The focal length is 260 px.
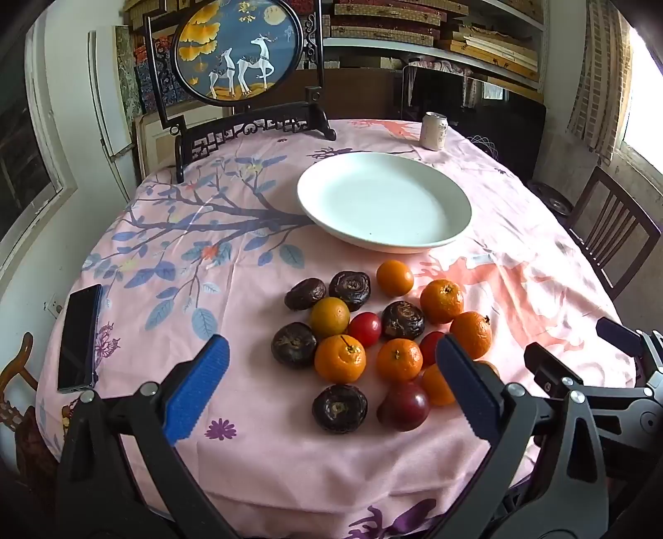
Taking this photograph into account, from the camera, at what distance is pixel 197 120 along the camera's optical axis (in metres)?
1.051

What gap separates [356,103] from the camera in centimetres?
109.0

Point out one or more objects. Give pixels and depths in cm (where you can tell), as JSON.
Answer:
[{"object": "framed deer screen", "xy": [238, 49]}, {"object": "empty white plate", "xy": [455, 207], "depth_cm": 34.7}, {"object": "dark phone", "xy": [78, 338]}, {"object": "drink can", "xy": [434, 131], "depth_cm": 51.5}]

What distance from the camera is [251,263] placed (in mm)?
291

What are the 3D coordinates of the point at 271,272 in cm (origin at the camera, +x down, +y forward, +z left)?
(1.0, 28.3, 6.9)

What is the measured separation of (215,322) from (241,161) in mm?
384

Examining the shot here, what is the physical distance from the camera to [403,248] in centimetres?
26.6

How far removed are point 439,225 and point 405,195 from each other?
8.3 cm

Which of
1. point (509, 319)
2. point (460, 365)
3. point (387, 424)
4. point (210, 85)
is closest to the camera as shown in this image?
point (460, 365)

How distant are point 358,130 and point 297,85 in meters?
0.690

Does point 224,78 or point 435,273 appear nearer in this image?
point 435,273

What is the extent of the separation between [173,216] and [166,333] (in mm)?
241

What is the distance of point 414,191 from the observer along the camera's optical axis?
1.293 feet

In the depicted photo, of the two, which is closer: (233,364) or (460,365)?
(460,365)

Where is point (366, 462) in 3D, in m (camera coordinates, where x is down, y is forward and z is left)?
(0.148, 0.146, -0.026)

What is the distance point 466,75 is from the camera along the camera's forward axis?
40.32 inches

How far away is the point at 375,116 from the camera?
1135mm

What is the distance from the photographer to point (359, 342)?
0.208 meters
